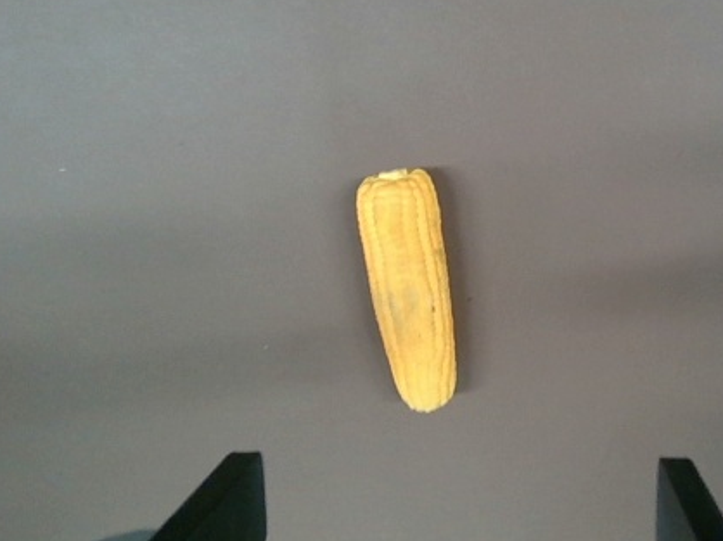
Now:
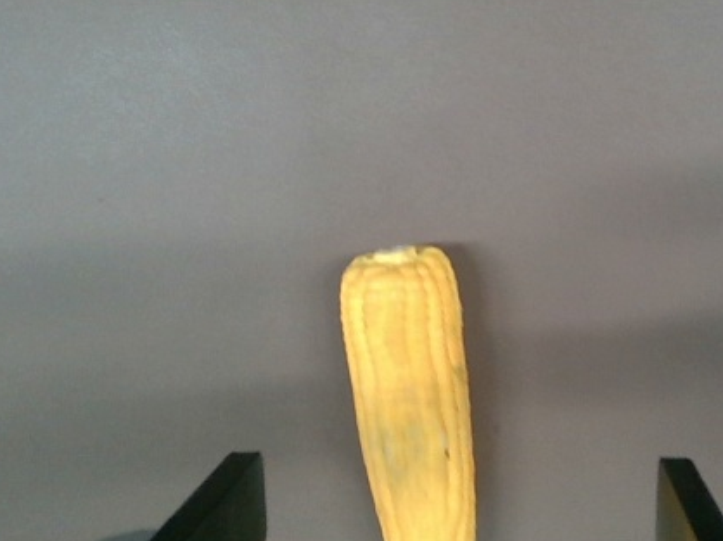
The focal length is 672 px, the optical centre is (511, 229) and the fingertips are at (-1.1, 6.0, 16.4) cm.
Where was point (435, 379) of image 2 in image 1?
[423, 257]
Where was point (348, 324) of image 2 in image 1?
[363, 221]
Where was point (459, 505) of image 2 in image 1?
[443, 345]
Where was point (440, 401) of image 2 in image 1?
[427, 273]
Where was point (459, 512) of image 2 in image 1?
[443, 350]
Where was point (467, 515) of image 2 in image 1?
[450, 353]
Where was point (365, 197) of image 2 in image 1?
[371, 136]
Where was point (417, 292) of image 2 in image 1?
[409, 198]
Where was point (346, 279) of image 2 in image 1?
[360, 191]
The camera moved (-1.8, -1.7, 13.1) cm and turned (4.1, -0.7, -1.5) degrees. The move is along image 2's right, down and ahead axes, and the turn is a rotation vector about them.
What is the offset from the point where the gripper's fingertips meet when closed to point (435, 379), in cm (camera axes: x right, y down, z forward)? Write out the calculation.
In image 1: (423, 257)
Lens distortion: small
Without the rotation = (423, 257) rotated by (-4.1, 0.7, 1.5) degrees = (430, 303)
Disparity in y = 303 − 379 = -76 px
Pixels from centre = 303 − 229 = 74 px
Depth = (focal length × move down − pixels from centre × move ahead) / disparity = (672 × (-1.7) − 74 × 13.1) / (-76) = (-1142.4 − 969.4) / (-76) = -2111.8 / (-76) = 27.8 cm
Right of the camera = (x − centre x) × depth / focal length = (435 − 511) × 27.8 / 672 = -3.1 cm
Down from the camera = (y − centre y) × depth / focal length = (379 − 229) × 27.8 / 672 = 6.2 cm
From the fingertips = (right, down, depth) − fingertips = (-3.1, 6.2, 27.8) − (-1.1, 6.0, 16.4) = (-2.0, 0.2, 11.4) cm
Between the fingers? no
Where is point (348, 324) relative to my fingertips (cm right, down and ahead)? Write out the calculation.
In image 1: (363, 221)
Lens distortion: small
Without the rotation = (363, 221) rotated by (-4.1, 0.7, 1.5) degrees = (371, 265)
Disparity in y = 265 − 324 = -59 px
Pixels from centre = 265 − 229 = 36 px
Depth = (focal length × move down − pixels from centre × move ahead) / disparity = (672 × (-1.7) − 36 × 13.1) / (-59) = (-1142.4 − 471.6) / (-59) = -1614 / (-59) = 27.4 cm
Right of the camera = (x − centre x) × depth / focal length = (348 − 511) × 27.4 / 672 = -6.6 cm
Down from the camera = (y − centre y) × depth / focal length = (324 − 229) × 27.4 / 672 = 3.9 cm
From the fingertips = (right, down, depth) − fingertips = (-6.6, 3.9, 27.4) − (-1.1, 6.0, 16.4) = (-5.5, -2.1, 11.0) cm
Between the fingers? no
